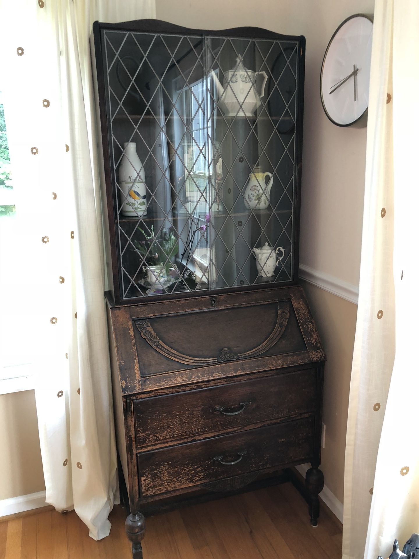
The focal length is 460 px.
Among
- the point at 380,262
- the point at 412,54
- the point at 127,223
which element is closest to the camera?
the point at 412,54

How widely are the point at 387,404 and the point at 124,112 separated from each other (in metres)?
1.19

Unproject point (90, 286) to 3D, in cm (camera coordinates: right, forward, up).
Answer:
(-44, 169, -3)

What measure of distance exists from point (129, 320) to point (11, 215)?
0.68 metres

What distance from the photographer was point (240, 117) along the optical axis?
162 centimetres

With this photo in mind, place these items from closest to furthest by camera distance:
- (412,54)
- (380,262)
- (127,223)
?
(412,54) < (380,262) < (127,223)

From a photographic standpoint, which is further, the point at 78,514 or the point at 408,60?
the point at 78,514

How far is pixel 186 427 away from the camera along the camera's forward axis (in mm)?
1543

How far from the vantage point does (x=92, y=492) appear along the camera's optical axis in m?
1.81

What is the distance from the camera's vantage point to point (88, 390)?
1729mm

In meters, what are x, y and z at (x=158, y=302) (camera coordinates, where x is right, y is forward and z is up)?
(-0.18, 1.62, -0.08)

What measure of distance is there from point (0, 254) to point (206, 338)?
901 mm

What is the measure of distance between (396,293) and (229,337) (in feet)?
2.07

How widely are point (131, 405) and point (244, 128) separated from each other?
1.03 meters

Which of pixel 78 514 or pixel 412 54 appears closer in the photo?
pixel 412 54

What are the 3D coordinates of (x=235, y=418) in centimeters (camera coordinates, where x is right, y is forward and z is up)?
(9, 160, -49)

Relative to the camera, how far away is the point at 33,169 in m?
1.54

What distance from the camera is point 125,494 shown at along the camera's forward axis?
190 centimetres

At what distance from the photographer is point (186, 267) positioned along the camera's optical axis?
5.49ft

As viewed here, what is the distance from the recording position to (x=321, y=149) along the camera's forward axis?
67.7 inches

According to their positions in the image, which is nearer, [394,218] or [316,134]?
[394,218]

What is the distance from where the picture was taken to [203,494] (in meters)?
1.91

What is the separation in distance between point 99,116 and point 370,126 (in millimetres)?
841
